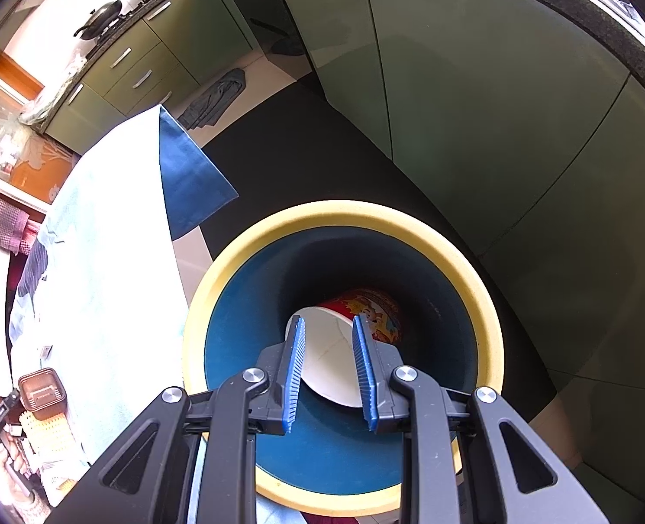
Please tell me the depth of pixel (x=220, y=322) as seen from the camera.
I'd estimate 20.3 centimetres.
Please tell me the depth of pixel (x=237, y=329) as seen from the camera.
I'd estimate 22.4 centimetres.
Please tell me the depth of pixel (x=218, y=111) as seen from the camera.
I'd estimate 125.5 centimetres.
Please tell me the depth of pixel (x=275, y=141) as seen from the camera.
I'd estimate 101.9 centimetres.
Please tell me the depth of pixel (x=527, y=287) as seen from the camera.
I'd estimate 46.8 centimetres.
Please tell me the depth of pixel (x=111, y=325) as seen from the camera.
I'd estimate 15.8 centimetres.
